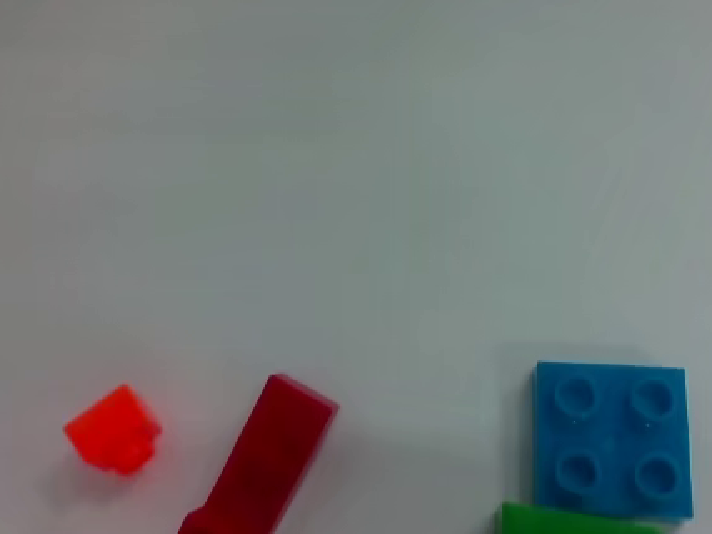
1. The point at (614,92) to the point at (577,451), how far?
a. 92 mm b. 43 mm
a
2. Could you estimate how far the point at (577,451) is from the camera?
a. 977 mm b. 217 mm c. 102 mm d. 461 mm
b
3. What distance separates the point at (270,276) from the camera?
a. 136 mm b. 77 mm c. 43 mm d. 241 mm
d
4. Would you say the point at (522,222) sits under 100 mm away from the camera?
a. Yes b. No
b
